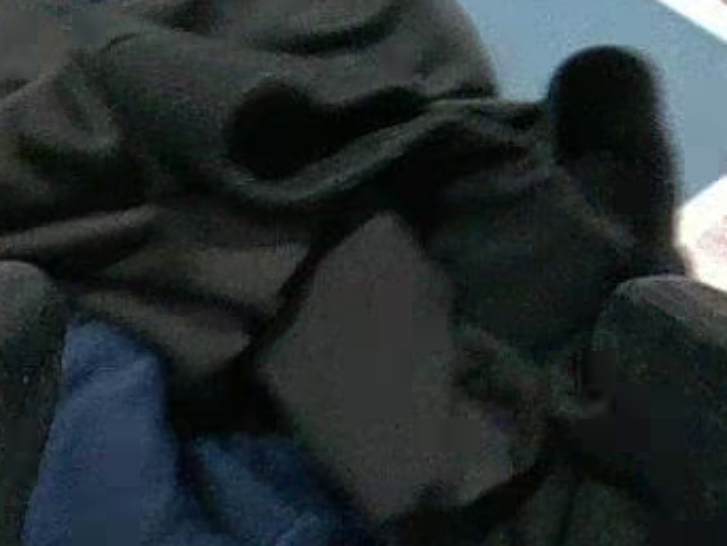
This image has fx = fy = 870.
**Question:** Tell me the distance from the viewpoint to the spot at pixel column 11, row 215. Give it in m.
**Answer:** It's 0.187m away.

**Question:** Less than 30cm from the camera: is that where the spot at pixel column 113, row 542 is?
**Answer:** yep

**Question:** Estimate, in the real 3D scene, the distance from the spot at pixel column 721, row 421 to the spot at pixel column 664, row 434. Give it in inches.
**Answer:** Around 0.5in.

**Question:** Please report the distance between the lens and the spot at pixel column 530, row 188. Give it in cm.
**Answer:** 24.6cm.

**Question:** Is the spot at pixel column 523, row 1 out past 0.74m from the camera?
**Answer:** nope

